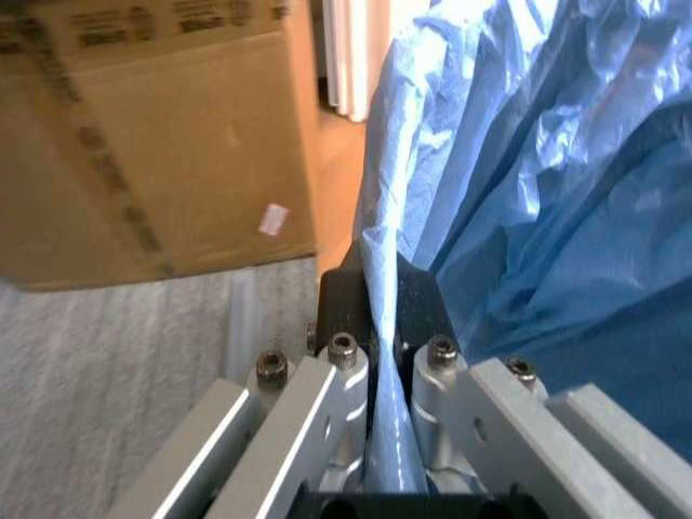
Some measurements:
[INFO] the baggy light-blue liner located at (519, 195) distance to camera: 0.193 m.
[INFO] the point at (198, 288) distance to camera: 0.578 m.
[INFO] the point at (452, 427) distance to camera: 0.086 m.
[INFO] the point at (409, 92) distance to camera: 0.119 m.
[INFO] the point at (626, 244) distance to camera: 0.199 m.
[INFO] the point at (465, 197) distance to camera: 0.200 m.
